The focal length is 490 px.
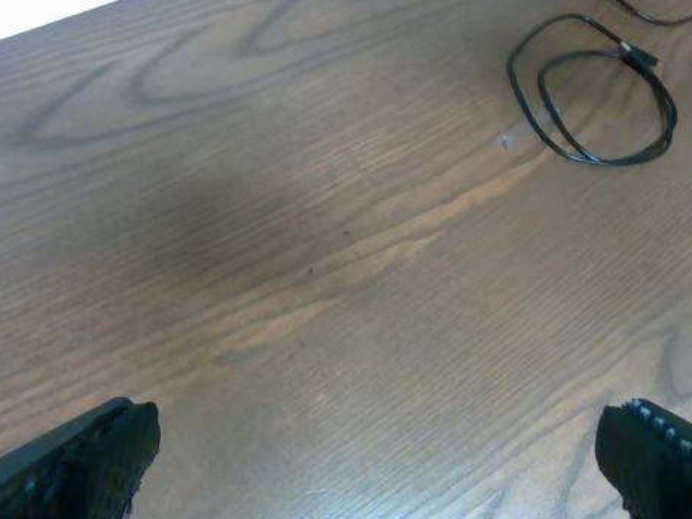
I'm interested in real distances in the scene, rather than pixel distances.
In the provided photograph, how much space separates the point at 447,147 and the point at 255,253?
194 mm

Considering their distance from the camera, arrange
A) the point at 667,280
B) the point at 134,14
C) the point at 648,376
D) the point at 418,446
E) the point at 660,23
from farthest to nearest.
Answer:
the point at 660,23
the point at 134,14
the point at 667,280
the point at 648,376
the point at 418,446

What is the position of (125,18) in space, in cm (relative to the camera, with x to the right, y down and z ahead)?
(-20.0, -22.0, 45.1)

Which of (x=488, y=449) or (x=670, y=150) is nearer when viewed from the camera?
(x=488, y=449)

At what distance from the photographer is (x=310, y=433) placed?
0.340 m

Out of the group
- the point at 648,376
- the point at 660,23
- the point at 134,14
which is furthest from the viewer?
the point at 660,23

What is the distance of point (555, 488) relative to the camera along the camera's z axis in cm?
33.9

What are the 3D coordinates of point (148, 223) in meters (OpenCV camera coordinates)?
(-0.152, -0.028, 0.384)

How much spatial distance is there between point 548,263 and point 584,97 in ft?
0.630

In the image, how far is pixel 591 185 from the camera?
0.431 meters

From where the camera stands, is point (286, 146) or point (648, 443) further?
point (286, 146)

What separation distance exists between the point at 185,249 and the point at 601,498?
36.1 centimetres

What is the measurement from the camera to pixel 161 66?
43.6 cm

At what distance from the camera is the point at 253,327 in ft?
1.189

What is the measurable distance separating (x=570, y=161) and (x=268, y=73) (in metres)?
0.291

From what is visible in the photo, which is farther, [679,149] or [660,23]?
[660,23]

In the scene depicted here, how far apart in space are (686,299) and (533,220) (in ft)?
0.494

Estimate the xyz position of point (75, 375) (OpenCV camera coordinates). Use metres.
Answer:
(-0.184, 0.079, 0.342)

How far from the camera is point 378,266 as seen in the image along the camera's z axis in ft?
1.269

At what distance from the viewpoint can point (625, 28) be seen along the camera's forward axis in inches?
19.96

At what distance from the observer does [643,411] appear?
3.29 inches

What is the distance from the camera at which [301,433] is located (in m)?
0.340

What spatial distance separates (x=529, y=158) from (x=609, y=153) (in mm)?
85
